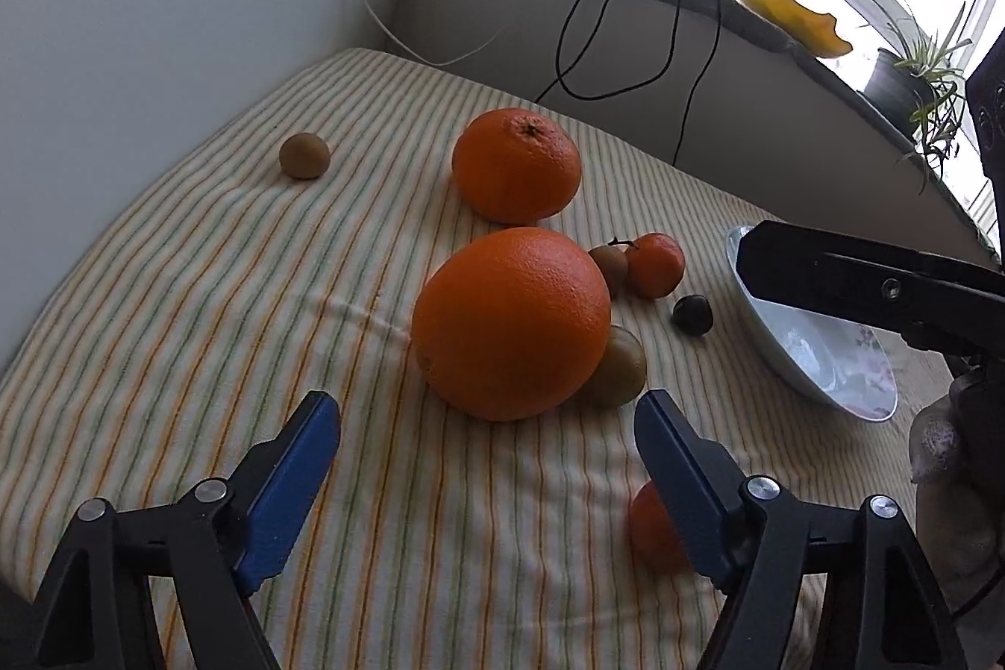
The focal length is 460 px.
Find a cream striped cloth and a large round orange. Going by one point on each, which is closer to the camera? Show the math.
Cream striped cloth: at (459, 595), depth: about 11.3 cm
Large round orange: at (512, 321), depth: about 13.4 cm
Comparison: 11.3 < 13.4
Closer: cream striped cloth
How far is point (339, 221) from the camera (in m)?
0.212
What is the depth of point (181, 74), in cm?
17.7
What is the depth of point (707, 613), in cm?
12.2
